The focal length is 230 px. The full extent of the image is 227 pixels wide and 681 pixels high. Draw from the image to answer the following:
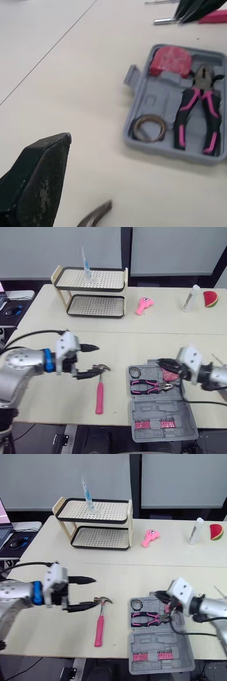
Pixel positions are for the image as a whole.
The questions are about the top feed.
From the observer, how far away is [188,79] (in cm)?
32.3

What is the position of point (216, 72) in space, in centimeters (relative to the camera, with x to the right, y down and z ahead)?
(15.4, -6.0, 32.6)

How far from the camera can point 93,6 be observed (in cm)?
51.1

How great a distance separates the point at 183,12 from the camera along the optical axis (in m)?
0.215

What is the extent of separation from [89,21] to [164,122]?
0.985 feet

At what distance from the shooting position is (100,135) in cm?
28.6

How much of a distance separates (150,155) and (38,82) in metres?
0.214

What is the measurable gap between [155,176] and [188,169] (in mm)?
39

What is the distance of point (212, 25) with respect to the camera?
427 mm

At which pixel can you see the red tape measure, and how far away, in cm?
[169,59], 33.9 cm

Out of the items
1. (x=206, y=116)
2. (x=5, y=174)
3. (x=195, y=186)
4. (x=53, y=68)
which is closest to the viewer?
(x=5, y=174)

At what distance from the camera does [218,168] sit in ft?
0.809

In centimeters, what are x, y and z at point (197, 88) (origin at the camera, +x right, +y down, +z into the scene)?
(11.5, -3.4, 30.3)

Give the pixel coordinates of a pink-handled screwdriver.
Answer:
[217, 15]

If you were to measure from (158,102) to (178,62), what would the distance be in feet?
0.248

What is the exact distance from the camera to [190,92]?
300mm

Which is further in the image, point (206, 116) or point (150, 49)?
point (150, 49)

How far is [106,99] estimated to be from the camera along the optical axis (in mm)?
325

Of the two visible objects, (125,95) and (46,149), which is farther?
(125,95)
